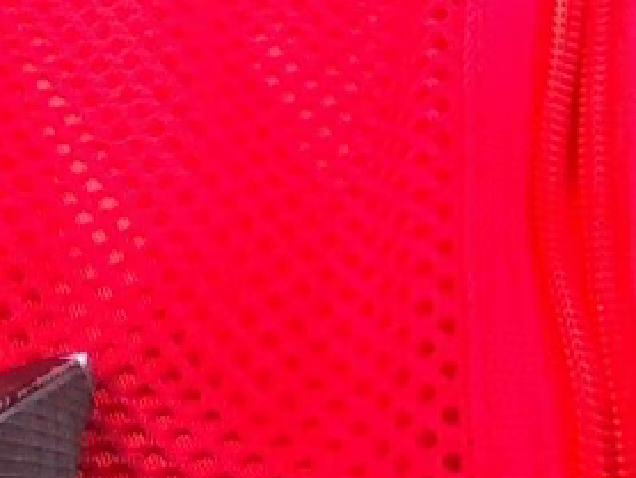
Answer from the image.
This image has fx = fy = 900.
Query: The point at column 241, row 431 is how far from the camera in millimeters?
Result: 97 mm.
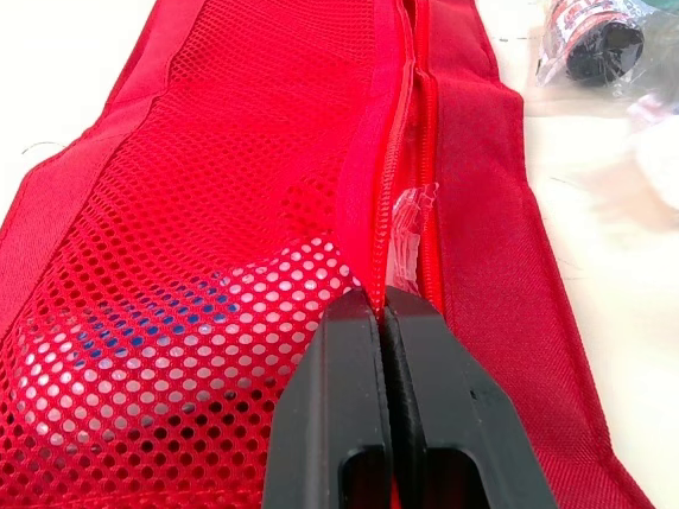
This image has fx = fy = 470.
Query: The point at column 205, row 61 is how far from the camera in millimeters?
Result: 191 mm.
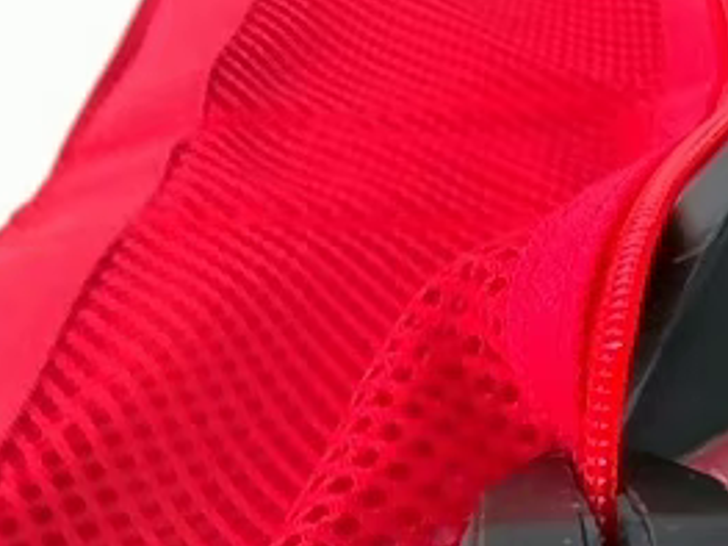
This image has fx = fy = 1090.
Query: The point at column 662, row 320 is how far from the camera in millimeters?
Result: 101 mm.
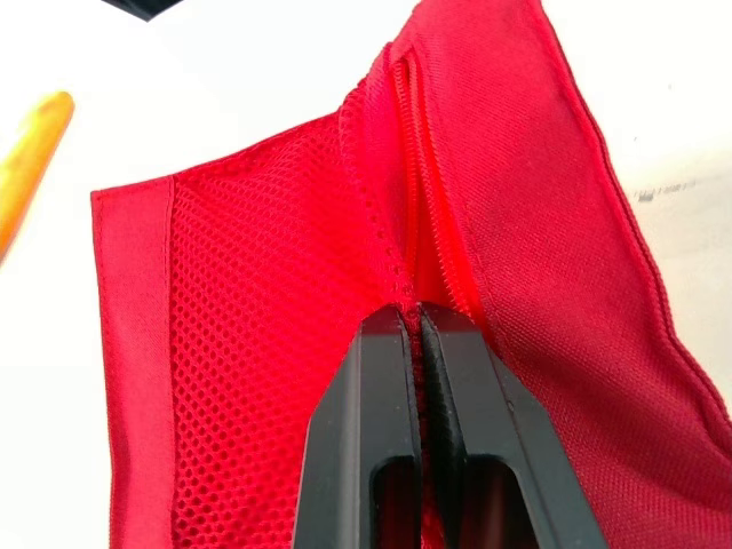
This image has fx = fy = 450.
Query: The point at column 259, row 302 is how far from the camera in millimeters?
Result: 122 mm.
